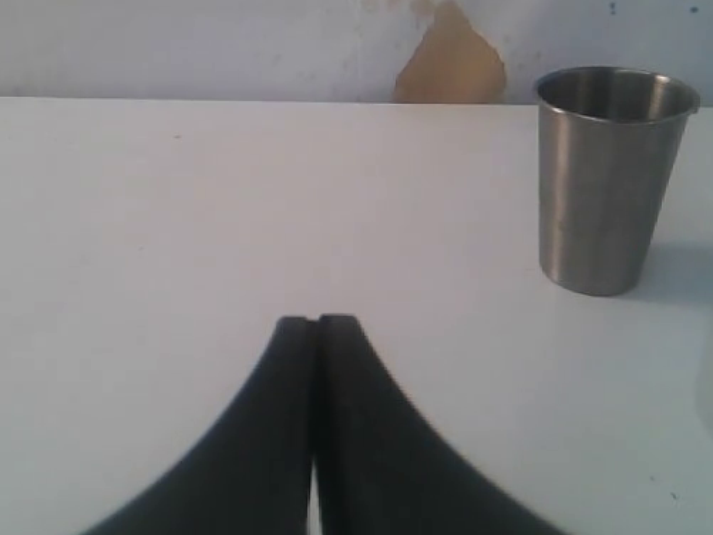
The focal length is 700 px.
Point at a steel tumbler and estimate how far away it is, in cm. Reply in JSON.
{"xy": [609, 178], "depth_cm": 39.2}
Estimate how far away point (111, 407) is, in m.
0.364
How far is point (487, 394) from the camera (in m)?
0.364
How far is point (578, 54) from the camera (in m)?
0.687
